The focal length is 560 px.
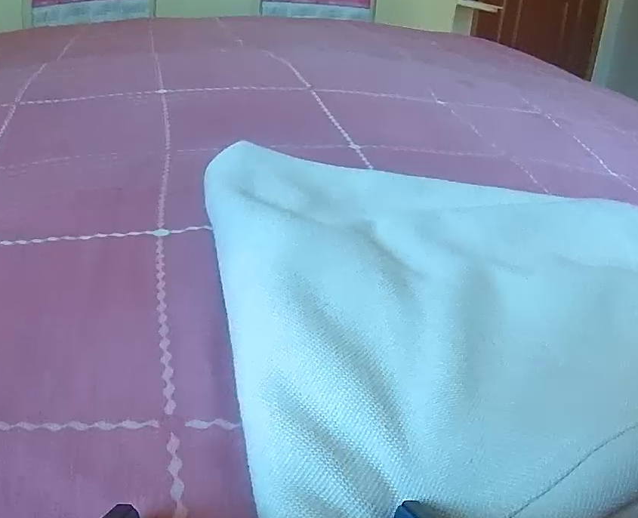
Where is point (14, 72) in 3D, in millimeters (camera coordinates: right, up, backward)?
(-396, 274, -660)

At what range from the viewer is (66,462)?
164 millimetres

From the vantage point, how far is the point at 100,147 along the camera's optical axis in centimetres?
42.3

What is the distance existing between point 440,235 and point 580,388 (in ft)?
0.383

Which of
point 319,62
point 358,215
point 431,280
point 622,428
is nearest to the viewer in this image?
point 622,428

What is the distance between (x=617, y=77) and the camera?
9.184ft

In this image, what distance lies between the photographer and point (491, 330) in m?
0.199

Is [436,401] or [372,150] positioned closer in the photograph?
[436,401]

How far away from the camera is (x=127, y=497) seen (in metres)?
0.158

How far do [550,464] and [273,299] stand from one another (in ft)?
0.370

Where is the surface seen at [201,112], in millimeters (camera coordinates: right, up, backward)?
(-104, 138, -504)

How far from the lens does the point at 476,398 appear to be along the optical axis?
169 mm

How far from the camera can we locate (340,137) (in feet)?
1.572

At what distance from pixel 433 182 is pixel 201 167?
0.541ft

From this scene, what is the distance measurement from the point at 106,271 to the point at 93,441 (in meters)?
0.112

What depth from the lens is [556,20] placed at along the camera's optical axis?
8.713 ft

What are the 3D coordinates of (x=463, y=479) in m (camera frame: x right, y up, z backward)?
(0.041, -0.059, -0.145)

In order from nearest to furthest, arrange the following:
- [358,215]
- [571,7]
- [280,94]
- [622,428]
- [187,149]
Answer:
[622,428], [358,215], [187,149], [280,94], [571,7]

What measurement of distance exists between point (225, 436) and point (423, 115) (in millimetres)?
462

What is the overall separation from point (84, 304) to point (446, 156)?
1.103 ft

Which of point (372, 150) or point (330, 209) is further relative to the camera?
point (372, 150)

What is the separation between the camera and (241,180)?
31.4cm

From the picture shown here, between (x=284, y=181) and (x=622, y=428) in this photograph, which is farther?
(x=284, y=181)
